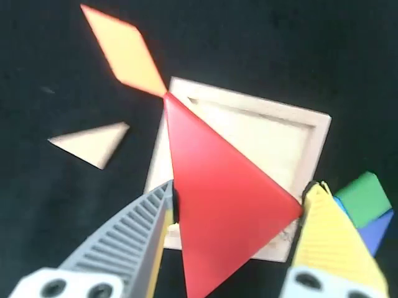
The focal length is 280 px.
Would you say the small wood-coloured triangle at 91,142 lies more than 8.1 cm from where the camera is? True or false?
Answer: true
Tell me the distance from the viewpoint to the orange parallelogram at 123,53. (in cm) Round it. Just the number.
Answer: 18
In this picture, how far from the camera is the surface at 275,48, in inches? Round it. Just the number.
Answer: 8
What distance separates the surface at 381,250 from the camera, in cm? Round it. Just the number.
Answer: 25
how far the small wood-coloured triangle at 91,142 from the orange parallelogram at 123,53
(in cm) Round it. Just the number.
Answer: 6
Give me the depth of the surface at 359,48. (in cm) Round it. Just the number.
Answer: 21
